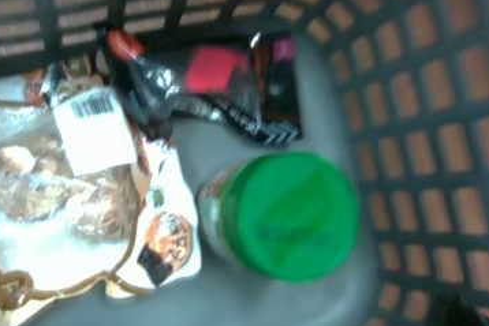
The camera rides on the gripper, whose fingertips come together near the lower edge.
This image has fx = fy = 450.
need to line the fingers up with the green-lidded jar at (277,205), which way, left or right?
right
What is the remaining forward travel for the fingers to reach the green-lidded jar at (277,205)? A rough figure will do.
5 inches
